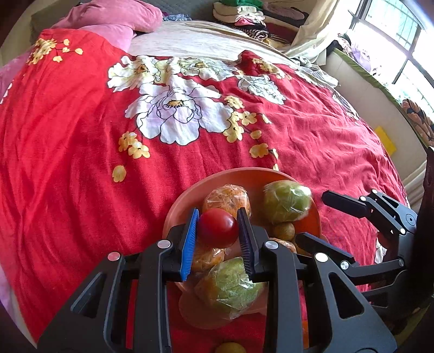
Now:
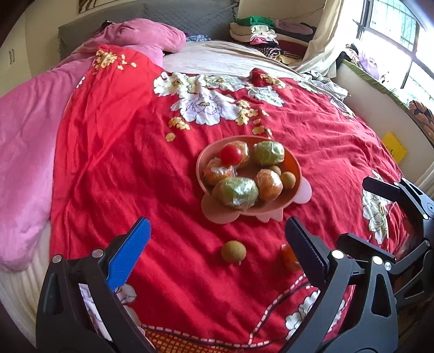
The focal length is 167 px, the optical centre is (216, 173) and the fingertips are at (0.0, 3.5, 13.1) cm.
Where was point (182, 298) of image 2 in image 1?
out of view
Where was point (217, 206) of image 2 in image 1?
[204, 311]
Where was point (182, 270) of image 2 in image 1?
out of view
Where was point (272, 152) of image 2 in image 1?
[291, 209]
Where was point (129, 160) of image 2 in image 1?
[66, 219]
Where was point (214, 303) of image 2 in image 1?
out of view
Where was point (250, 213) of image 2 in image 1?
[251, 311]
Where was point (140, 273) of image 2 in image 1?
out of view
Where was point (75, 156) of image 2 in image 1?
[6, 211]
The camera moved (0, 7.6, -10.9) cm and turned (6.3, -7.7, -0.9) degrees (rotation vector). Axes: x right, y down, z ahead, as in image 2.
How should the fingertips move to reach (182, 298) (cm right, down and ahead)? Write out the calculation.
Same point in image 1: out of view, so can't triangulate
Depth ≈ 12.6 cm
Right of the camera ≈ -3.3 cm
Down from the camera ≈ 12.0 cm
From the fingertips = (right, down, depth) - fingertips = (-3.3, 12.0, 12.6) - (0.0, 3.5, 13.1) = (-3.3, 8.5, -0.5) cm
Would closing now pinch that exact spot? no
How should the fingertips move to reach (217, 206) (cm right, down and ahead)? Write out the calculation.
Same point in image 1: (204, 311)
Lens distortion: too large to triangulate
Depth ≈ 19.3 cm
Right of the camera = (x - centre x) · depth / focal length = (217 - 216) · 19.3 / 167 = 0.1 cm
Down from the camera = (y - centre y) · depth / focal length = (206 - 173) · 19.3 / 167 = 3.8 cm
From the fingertips = (right, down, depth) - fingertips = (0.1, 3.8, 19.3) - (0.0, 3.5, 13.1) = (0.1, 0.3, 6.2) cm
Would closing now pinch that exact spot? no
